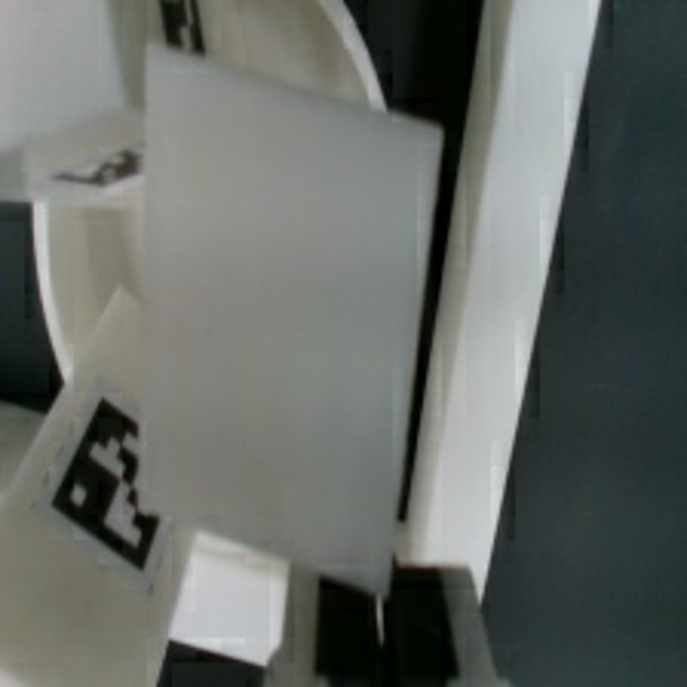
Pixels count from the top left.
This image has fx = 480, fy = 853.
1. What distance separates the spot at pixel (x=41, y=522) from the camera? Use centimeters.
Approx. 9.9 cm.
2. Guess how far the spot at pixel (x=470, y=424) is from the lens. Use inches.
Approx. 5.5 in.
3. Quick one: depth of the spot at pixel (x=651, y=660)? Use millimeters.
Approx. 192 mm.
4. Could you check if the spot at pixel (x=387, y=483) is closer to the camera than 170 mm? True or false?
True.
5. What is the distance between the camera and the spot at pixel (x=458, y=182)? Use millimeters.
Approx. 148 mm.
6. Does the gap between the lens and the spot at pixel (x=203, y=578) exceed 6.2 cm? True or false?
True.
